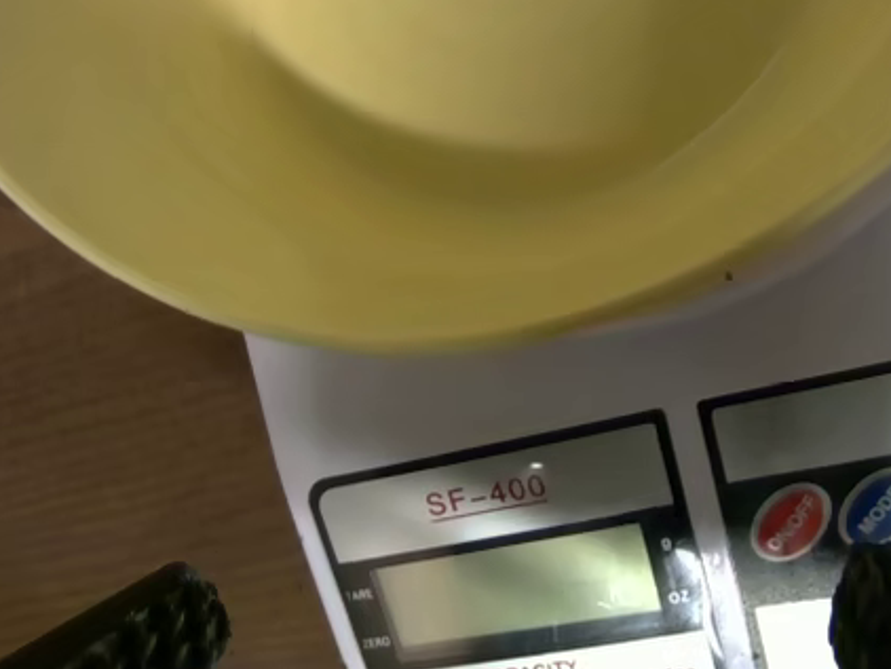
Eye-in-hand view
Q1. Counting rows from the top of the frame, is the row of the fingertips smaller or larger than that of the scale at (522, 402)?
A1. The row number is larger for the fingertips.

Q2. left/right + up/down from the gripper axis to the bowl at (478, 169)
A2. Adjust 6 mm left and 53 mm up.

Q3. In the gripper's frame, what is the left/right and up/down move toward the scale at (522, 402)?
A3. Move 0 mm right and 13 mm up to align with the scale at (522, 402).

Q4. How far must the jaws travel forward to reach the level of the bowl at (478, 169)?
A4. 29 mm or so.

